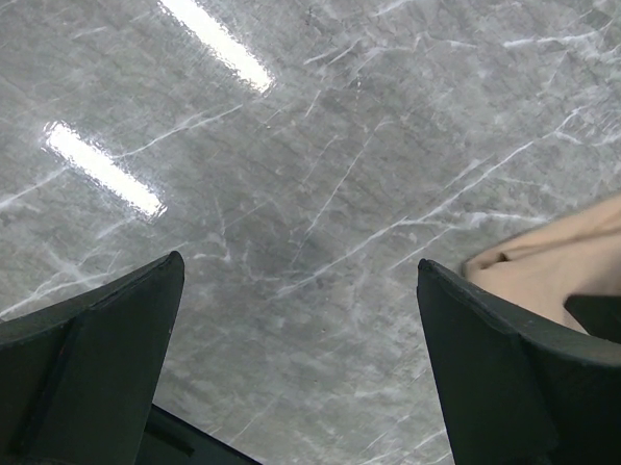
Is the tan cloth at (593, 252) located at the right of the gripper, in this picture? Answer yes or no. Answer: Yes
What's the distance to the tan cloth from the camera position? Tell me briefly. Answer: Roughly 0.342 m from the viewpoint.
